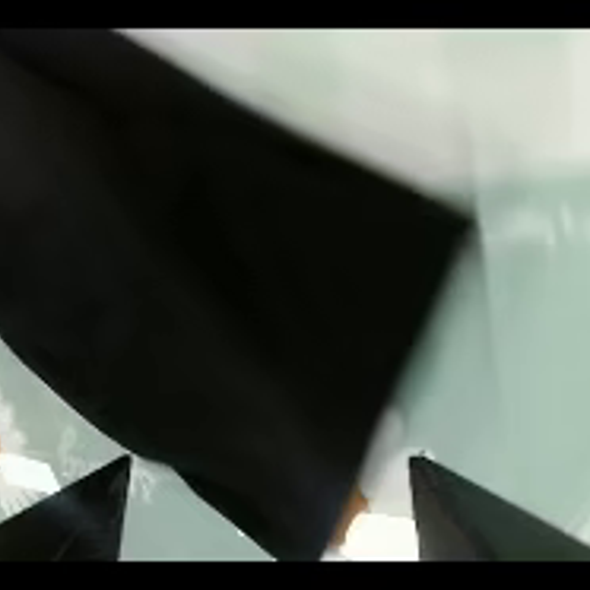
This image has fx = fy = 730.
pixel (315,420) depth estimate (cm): 32.0
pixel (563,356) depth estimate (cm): 24.2
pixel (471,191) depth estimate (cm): 25.0
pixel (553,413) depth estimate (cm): 25.0
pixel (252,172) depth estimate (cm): 30.5
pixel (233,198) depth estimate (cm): 31.4
